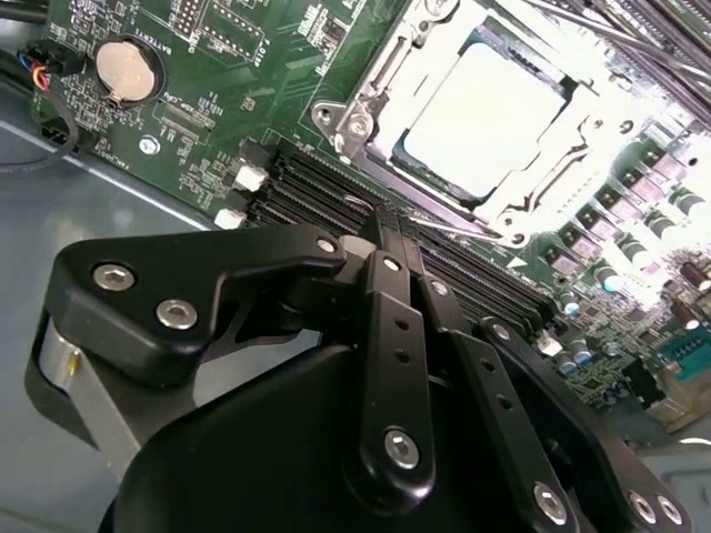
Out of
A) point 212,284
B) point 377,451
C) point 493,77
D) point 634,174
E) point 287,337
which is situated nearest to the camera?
point 377,451

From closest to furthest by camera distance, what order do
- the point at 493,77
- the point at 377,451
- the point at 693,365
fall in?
the point at 377,451
the point at 493,77
the point at 693,365

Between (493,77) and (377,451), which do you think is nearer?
(377,451)

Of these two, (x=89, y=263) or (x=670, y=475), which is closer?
(x=89, y=263)

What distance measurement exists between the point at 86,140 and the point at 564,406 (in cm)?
18.0

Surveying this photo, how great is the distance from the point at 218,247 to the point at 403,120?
0.090 metres

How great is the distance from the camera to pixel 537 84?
0.144 m

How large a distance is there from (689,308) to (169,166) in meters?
0.237

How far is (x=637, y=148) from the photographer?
0.162m

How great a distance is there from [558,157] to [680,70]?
45 millimetres

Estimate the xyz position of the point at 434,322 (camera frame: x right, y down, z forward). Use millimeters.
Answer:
(20, 14, 107)

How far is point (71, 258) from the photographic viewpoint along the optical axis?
2.81 inches

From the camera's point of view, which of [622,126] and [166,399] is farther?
[622,126]

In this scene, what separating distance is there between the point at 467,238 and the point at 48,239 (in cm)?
15.4

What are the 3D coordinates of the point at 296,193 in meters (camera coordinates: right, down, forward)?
(-0.023, -0.028, 0.176)

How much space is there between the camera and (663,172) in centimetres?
16.0

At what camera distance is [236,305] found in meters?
0.094

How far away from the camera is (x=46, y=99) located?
6.42 inches

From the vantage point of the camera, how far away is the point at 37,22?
158 millimetres

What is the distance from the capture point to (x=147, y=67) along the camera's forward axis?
149 mm

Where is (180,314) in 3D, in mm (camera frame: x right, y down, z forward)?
(-28, 8, 72)

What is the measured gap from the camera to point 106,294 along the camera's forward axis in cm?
6.8

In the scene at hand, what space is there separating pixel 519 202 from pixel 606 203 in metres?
0.034
